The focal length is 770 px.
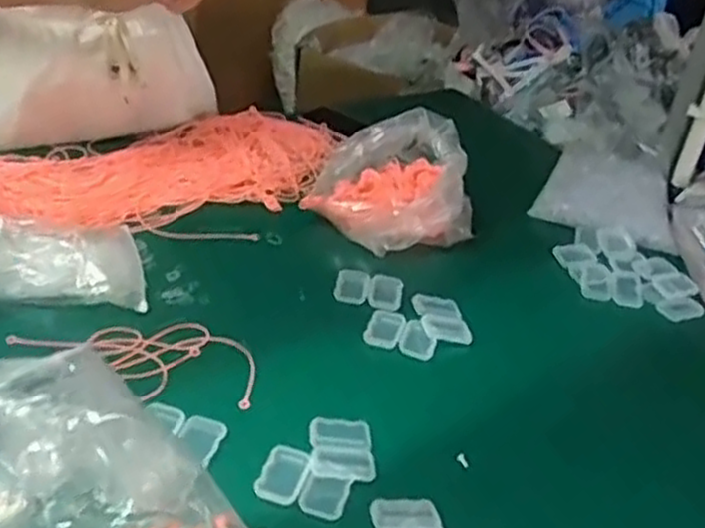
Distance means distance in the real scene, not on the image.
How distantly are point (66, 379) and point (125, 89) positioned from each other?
0.694m

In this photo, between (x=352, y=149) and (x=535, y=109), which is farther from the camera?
(x=535, y=109)

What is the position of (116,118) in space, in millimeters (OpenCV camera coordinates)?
(-339, -210, 1125)

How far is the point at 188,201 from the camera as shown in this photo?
1028 mm

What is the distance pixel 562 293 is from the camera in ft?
3.316

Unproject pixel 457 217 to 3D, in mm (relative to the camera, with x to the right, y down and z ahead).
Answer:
(143, -63, 1052)

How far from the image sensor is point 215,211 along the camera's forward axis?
102.8 cm

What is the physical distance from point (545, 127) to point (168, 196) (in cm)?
81.7

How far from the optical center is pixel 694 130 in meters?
1.203

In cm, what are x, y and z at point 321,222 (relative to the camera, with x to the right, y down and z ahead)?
(-4.2, -5.6, 105.1)

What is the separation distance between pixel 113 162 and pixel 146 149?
0.183 ft

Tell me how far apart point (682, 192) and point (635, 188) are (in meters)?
0.078

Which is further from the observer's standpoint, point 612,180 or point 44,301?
point 612,180

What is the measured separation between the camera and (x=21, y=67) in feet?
3.404

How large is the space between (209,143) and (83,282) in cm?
38.0

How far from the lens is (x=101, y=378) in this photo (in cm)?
52.7

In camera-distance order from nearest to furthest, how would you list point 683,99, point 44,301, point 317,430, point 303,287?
1. point 317,430
2. point 44,301
3. point 303,287
4. point 683,99

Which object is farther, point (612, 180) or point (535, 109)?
point (535, 109)

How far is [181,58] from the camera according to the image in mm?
1169

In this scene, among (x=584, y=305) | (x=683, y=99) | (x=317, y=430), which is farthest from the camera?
(x=683, y=99)

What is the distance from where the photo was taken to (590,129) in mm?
1345

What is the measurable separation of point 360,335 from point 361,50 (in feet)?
4.510

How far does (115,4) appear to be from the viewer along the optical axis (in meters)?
0.937
